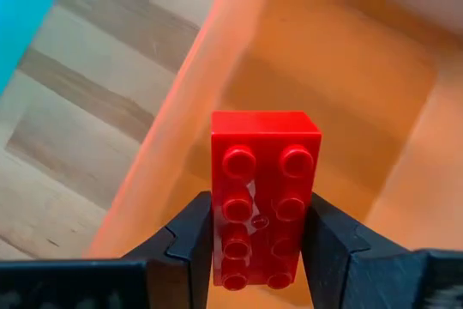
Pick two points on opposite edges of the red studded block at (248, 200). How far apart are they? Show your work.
Real size: about 2.8 cm
Edges: (213, 200), (309, 200)
Size in the image = 309 - 213 = 96 px
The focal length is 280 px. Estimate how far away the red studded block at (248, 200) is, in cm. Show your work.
Depth = focal length * real size / size in the image = 280 * 2.8 / 96 = 8.2 cm
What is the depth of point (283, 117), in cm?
8.8
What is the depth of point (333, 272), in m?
0.068
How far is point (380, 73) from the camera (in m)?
0.157
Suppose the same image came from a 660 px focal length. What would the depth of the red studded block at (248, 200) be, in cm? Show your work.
Depth = focal length * real size / size in the image = 660 * 2.8 / 96 = 19.2 cm
